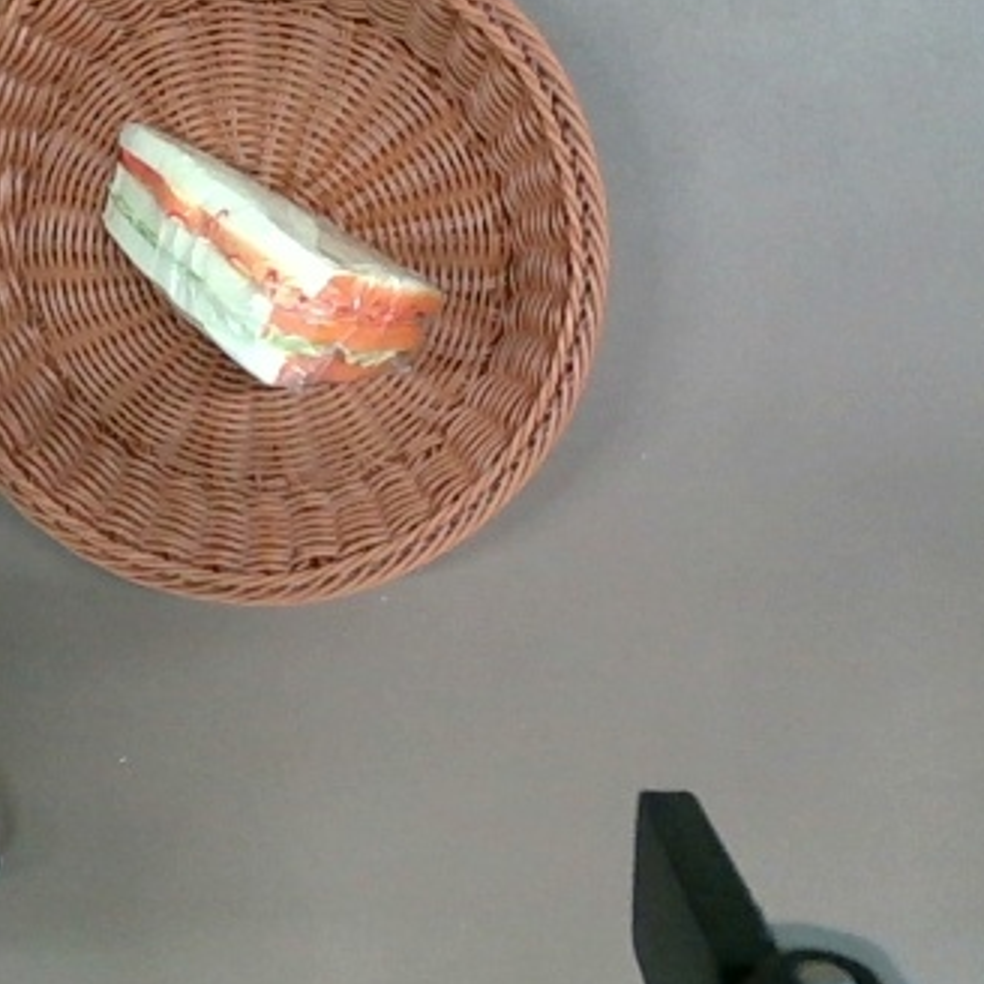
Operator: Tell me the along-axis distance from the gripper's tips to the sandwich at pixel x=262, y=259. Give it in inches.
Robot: 10.7 inches
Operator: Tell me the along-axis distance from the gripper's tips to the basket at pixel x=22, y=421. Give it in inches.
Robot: 14.1 inches
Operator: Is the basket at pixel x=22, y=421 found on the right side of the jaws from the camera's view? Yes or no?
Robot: No
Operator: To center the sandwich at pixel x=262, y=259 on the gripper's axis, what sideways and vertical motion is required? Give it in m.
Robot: Left by 0.032 meters, then up by 0.072 meters
